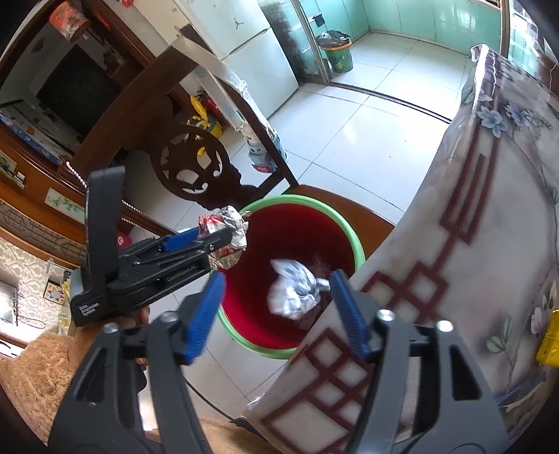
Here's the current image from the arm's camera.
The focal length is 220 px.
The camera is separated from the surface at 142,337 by 6.3 cm.
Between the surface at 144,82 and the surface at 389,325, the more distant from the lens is the surface at 144,82.
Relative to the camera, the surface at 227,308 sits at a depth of 32.9 cm.
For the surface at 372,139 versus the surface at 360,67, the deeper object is the surface at 360,67.
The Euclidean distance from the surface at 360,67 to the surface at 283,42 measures 69.0 cm.
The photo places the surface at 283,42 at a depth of 128.0 cm.
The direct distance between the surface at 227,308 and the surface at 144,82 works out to 46.3 cm.
